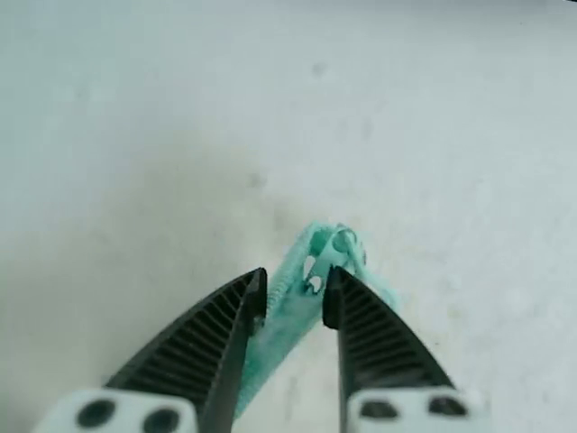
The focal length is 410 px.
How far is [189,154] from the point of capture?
0.292 m

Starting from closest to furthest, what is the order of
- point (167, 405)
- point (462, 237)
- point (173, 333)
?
point (167, 405) → point (173, 333) → point (462, 237)

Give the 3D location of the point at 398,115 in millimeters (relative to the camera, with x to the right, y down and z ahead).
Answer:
(72, -71, 287)

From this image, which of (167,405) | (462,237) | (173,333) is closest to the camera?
(167,405)

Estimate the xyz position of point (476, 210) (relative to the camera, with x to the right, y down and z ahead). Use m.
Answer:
(0.122, -0.004, 0.277)

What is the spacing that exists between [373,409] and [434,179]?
0.229m

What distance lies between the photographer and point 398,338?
100 millimetres

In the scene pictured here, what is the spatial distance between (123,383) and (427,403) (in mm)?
61

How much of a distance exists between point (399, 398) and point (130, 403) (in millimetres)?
50

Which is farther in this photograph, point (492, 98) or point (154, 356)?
point (492, 98)

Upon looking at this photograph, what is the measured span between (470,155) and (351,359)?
0.229 metres

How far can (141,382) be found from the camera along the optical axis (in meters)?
0.084

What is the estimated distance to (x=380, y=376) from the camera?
0.089 metres

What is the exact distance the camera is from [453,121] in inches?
11.25

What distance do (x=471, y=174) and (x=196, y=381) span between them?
249 millimetres

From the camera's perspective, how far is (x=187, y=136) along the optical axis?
0.964ft

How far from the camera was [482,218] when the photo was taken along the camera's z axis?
0.903ft

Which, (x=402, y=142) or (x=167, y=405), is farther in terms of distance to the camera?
(x=402, y=142)

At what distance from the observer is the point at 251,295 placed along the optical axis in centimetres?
12.3

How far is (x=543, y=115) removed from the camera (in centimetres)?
28.4

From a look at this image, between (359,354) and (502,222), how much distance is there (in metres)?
0.218

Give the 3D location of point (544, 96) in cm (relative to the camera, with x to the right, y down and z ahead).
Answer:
(17.3, -8.5, 28.5)

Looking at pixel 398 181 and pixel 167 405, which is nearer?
pixel 167 405
